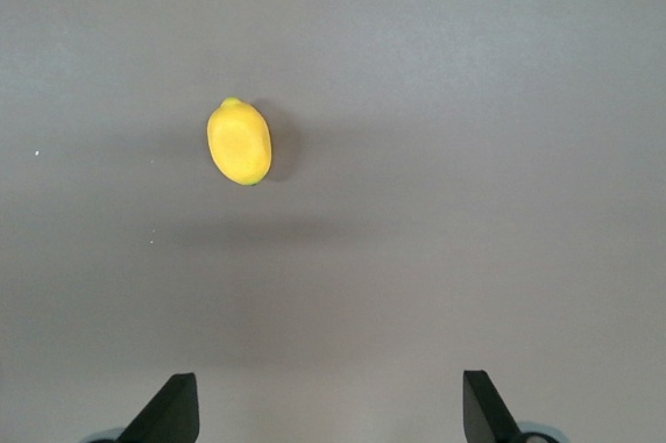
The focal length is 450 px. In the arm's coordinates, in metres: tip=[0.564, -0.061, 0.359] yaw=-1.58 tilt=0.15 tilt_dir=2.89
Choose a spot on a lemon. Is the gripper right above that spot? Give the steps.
Lemon: at (239, 141)
Where the gripper would land: (358, 184)
Gap right in the image: about -0.117 m
Gap up in the image: about 0.057 m
Image right, in the arm's axes = (cos(yaw), sin(yaw)) = (cos(-1.58), sin(-1.58)) = (-0.009, -1.000)
Image up, in the arm's axes = (-sin(yaw), cos(yaw)) = (1.000, -0.009)
Move = gap right * image right + gap up * image up = -0.117 * (-0.009, -1.000) + 0.057 * (1.000, -0.009) = (0.058, 0.116) m
Target = tip + move = (0.564, -0.061) + (0.058, 0.116) = (0.622, 0.055) m
Distance to move = sqrt(0.058^2 + 0.116^2) = 0.130 m
Lined up (within 0.02 m)? 0.130 >= 0.02, so no
